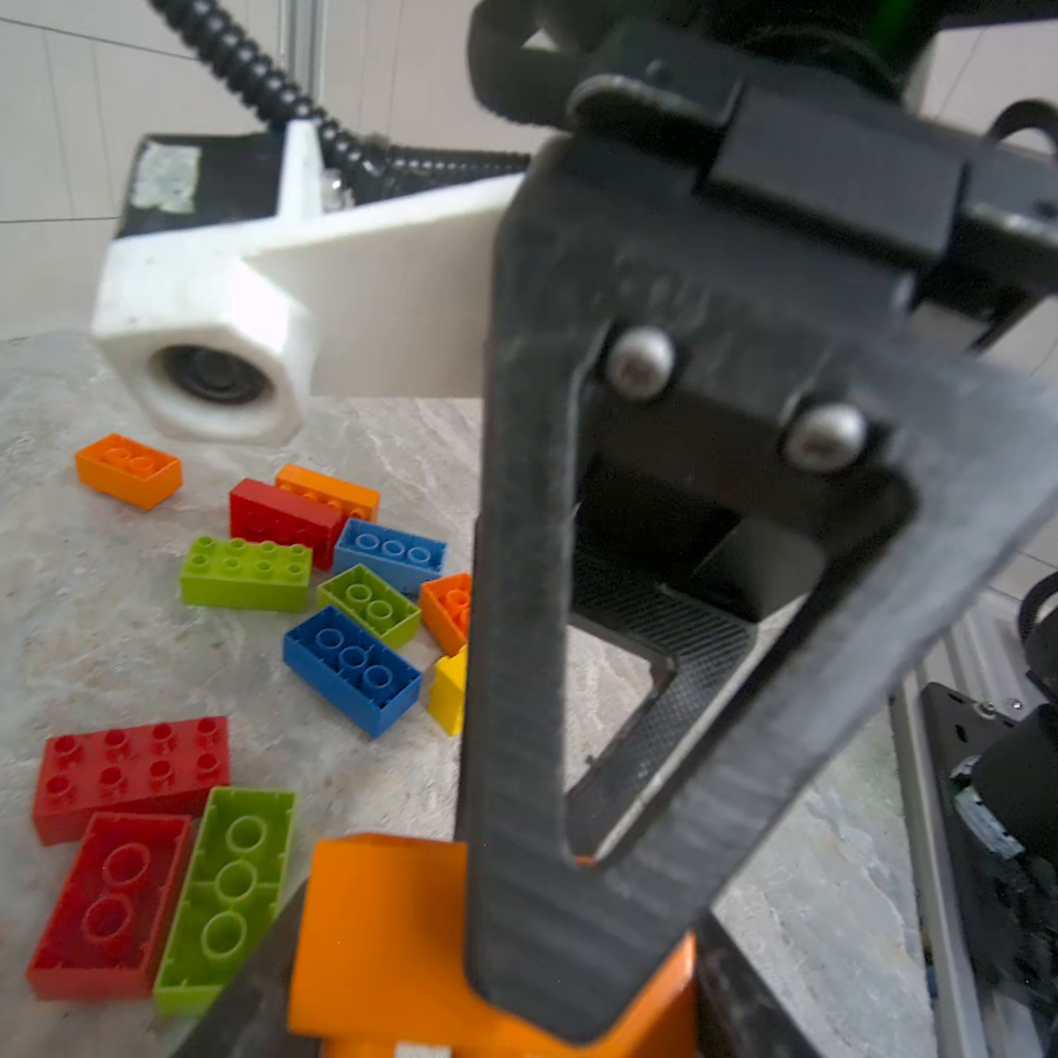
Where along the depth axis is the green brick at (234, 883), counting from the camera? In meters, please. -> 0.21 meters
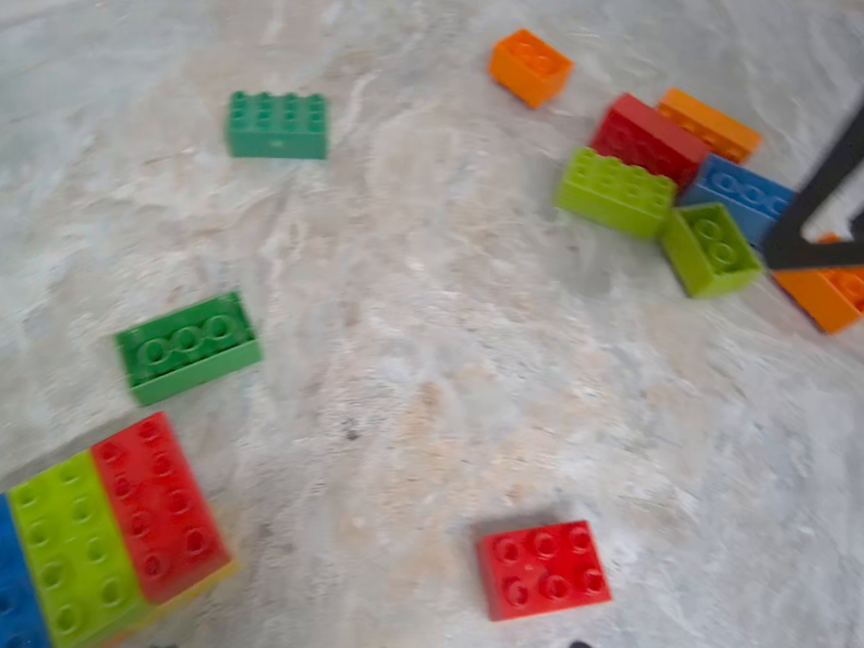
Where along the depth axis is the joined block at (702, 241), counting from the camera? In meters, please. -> 0.29 meters
